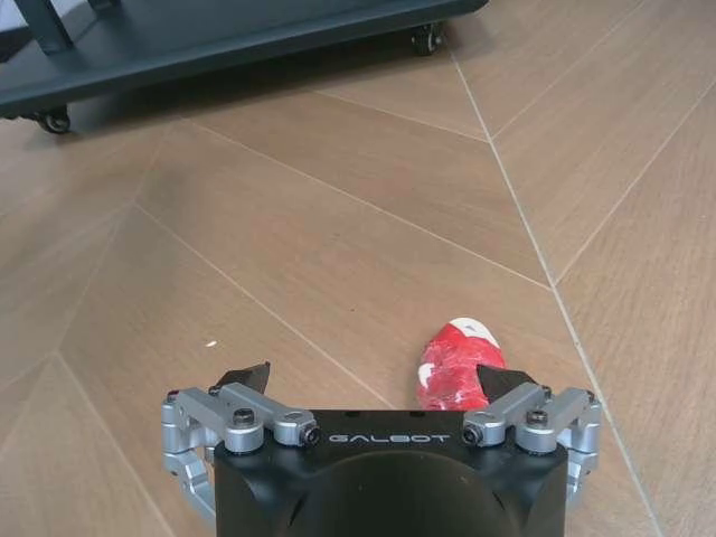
(1) whats closer to the camera the crumpled red-and-white scrap at (453, 363) or the point at (377, 128)
Solution: The crumpled red-and-white scrap at (453, 363)
(2) Let me know the depth of the point at (482, 105). Give it in centimeters. Round it.
Solution: About 50 centimeters
(3) Roughly how far is the crumpled red-and-white scrap at (453, 363) from the floor at (337, 224) in the actual scene, in centimeters? Round it.
Solution: About 20 centimeters
(4) i need the depth for the floor at (337, 224)
Give it in centimeters. Round it.
Solution: About 41 centimeters
(5) how far is the point at (482, 105) from the point at (656, 401) in real life
Give it in centimeters. Round it.
Solution: About 37 centimeters
(6) How far does the point at (652, 388) lie from the point of view of this shot, in centimeters? Round it.
Solution: About 26 centimeters
